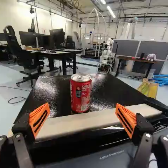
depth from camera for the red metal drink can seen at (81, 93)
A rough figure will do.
0.2 m

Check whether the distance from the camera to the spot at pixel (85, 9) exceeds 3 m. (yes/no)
Yes

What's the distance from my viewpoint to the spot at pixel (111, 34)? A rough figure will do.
6.5 m

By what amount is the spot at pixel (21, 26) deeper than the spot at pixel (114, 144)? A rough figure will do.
4.4 m

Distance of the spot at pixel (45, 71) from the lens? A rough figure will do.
3.0 m

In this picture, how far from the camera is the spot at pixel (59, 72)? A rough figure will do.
3.1 m

